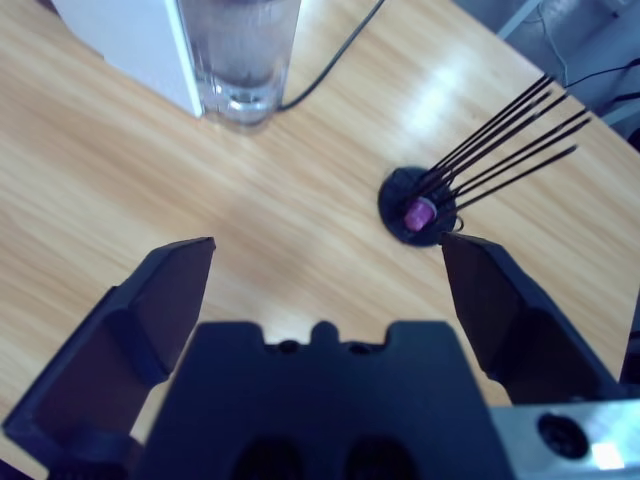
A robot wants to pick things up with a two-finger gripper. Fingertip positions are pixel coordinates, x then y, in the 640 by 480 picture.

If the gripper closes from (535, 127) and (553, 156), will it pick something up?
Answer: Yes

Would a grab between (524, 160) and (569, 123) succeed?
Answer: Yes

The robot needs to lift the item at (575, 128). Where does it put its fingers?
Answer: [[529, 129], [550, 162]]

